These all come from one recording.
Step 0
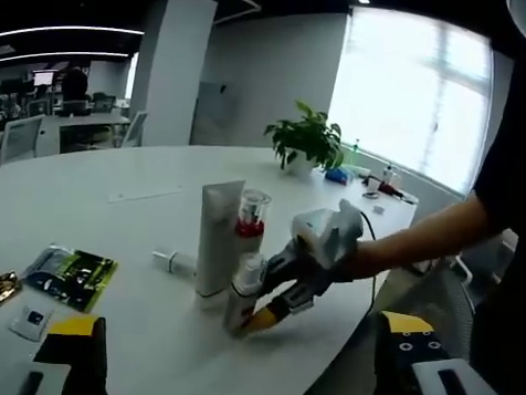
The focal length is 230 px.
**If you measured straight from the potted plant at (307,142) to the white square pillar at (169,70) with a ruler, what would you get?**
241.4 centimeters

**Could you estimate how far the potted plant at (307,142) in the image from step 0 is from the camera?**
106.5 centimeters

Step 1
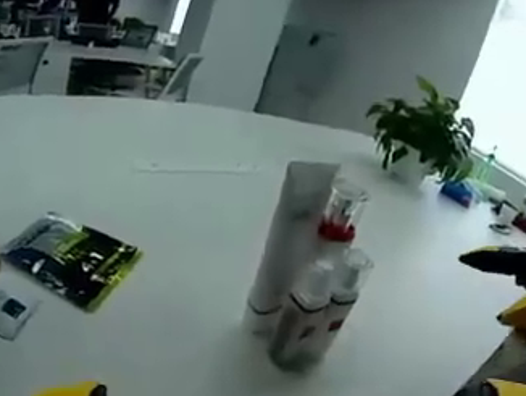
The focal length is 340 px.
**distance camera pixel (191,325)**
32.3 centimeters

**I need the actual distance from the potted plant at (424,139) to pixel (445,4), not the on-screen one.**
227.6 centimeters

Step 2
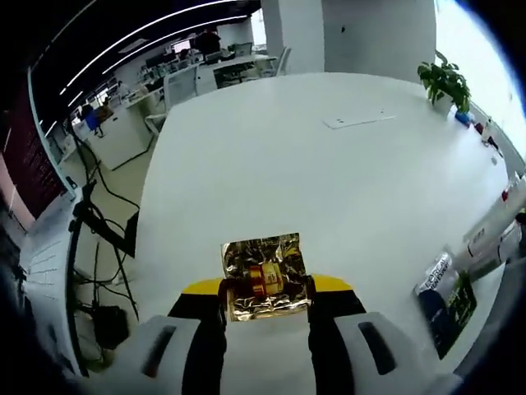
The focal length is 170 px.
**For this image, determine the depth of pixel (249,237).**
22.2 centimeters

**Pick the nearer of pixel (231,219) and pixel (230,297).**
pixel (230,297)

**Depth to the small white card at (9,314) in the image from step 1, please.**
25.3 centimeters

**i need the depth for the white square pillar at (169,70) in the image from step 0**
249.9 centimeters

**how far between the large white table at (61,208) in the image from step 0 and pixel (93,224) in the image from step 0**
12.8 centimeters

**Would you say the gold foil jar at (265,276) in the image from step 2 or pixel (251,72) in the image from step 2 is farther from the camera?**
pixel (251,72) in the image from step 2

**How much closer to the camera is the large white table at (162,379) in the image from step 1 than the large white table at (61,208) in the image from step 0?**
15.2 centimeters

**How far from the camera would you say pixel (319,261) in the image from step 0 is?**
26.7 centimeters

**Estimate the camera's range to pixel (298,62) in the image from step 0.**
267.4 centimeters

